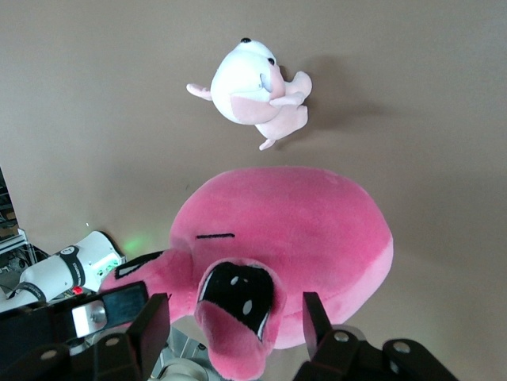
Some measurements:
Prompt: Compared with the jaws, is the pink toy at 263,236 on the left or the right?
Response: right

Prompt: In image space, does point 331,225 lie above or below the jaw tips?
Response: Above.

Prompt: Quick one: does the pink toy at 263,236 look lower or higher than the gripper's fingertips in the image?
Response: Higher.

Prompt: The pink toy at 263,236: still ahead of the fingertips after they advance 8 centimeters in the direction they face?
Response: No.

